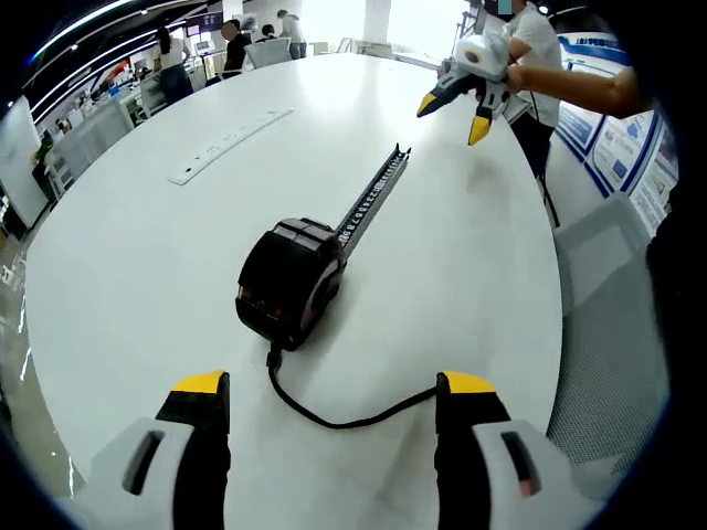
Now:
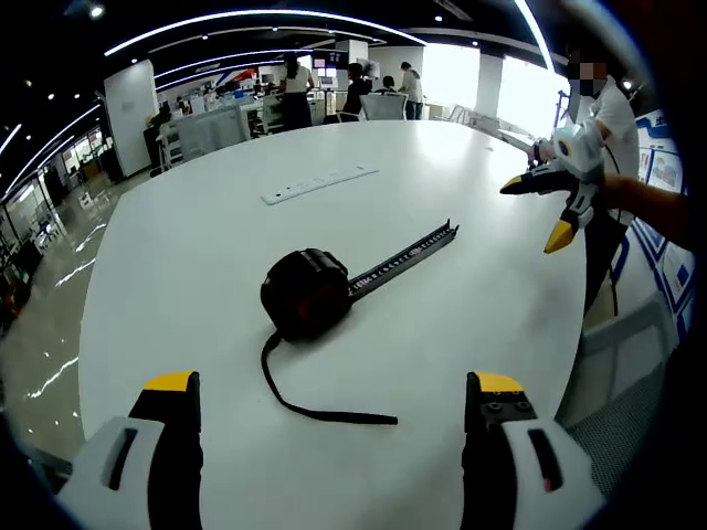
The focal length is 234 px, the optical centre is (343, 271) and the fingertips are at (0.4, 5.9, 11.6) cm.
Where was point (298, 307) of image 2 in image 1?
[305, 305]
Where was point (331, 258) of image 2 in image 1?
[316, 225]
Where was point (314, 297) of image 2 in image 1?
[319, 284]
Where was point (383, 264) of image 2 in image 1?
[353, 210]
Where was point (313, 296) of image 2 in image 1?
[318, 283]
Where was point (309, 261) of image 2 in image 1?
[294, 239]
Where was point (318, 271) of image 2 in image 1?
[316, 249]
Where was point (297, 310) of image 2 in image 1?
[305, 309]
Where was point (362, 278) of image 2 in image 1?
[337, 234]
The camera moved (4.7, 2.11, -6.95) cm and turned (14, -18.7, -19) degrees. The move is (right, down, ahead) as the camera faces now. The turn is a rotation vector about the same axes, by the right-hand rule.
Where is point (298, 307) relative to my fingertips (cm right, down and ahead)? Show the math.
In image 1: (305, 305)
Lens distortion: small
Corrected for the turn = (305, 305) rotated by (-14, 18.7, 19) degrees = (362, 363)
Disparity in x = 362 - 298 = 64 px
Pixels from centre = 362 - 343 = 19 px
Depth = (focal length · move right - pixels from centre · move ahead) / disparity = (234 · 4.7 - 19 · (-6.95)) / 64 = (1099.8 - (-132.05)) / 64 = 1231.85 / 64 = 19.2 cm
Right of the camera = (x - centre x) · depth / focal length = (298 - 343) · 19.2 / 234 = -3.7 cm
Down from the camera = (y - centre y) · depth / focal length = (307 - 271) · 19.2 / 234 = 3.0 cm
Offset = (right, down, depth) - fingertips = (-3.7, 3.0, 19.2) - (0.4, 5.9, 11.6) = (-4.1, -2.9, 7.6) cm
Is that point where the fingertips would close? no
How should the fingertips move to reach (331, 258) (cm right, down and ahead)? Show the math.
In image 1: (316, 225)
Lens distortion: small
Corrected for the turn = (316, 225) rotated by (-14, 18.7, 19) degrees = (399, 288)
Disparity in x = 399 - 331 = 68 px
Pixels from centre = 399 - 343 = 56 px
Depth = (focal length · move right - pixels from centre · move ahead) / disparity = (234 · 4.7 - 56 · (-6.95)) / 68 = (1099.8 - (-389.2)) / 68 = 1489 / 68 = 21.9 cm
Right of the camera = (x - centre x) · depth / focal length = (331 - 343) · 21.9 / 234 = -1.1 cm
Down from the camera = (y - centre y) · depth / focal length = (258 - 271) · 21.9 / 234 = -1.2 cm
Offset = (right, down, depth) - fingertips = (-1.1, -1.2, 21.9) - (0.4, 5.9, 11.6) = (-1.5, -7.1, 10.3) cm
Is that point where the fingertips would close? no
